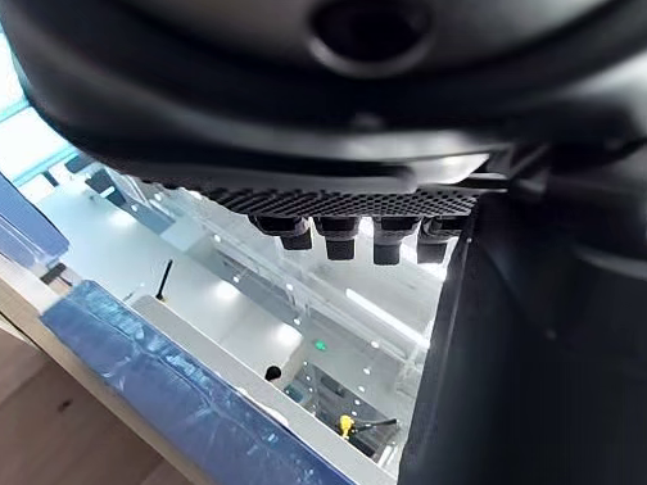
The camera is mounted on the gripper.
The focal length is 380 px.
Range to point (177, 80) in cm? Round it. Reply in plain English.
That's 5 cm.
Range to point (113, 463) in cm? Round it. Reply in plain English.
That's 40 cm.
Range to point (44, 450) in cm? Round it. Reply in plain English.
That's 34 cm.
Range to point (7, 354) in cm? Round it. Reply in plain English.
That's 28 cm.
